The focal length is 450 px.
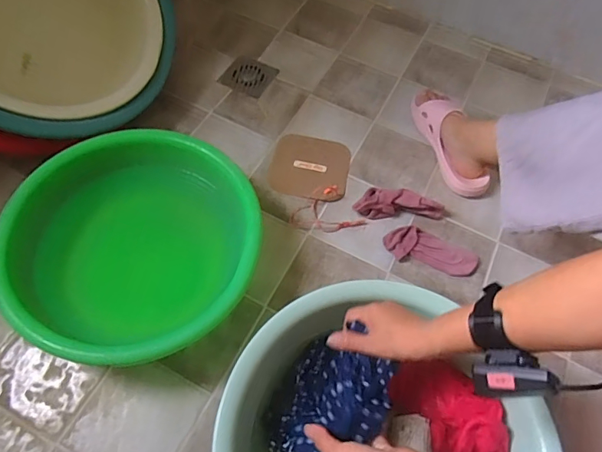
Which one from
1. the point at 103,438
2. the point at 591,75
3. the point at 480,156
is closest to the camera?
the point at 103,438

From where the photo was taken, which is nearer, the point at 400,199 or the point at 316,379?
the point at 316,379

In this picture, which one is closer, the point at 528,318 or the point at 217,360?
the point at 528,318

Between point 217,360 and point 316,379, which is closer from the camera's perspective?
point 316,379

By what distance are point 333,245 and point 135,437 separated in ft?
1.35

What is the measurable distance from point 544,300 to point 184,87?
79.8 centimetres

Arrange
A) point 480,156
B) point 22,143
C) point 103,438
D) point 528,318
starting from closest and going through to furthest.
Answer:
point 528,318
point 103,438
point 22,143
point 480,156

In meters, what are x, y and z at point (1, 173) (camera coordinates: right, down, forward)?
(-0.527, -0.092, 0.781)

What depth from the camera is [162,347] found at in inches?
22.31

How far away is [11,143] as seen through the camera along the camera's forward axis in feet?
2.25

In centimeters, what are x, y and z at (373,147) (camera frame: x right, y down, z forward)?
(14.3, -15.6, 89.0)

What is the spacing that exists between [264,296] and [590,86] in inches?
33.30

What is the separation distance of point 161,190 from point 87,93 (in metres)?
0.32

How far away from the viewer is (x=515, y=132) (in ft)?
2.24

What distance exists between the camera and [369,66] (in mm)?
1004

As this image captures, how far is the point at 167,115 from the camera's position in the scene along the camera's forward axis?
89.4cm

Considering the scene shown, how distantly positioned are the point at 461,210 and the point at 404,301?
1.014 feet

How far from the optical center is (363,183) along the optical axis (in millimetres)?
840

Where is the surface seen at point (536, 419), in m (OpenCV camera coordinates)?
(0.277, 0.227, 0.536)

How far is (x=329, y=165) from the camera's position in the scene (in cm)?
85.6

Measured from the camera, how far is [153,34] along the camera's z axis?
2.804ft

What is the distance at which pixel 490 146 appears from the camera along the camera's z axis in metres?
0.76

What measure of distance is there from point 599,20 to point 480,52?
9.44 inches
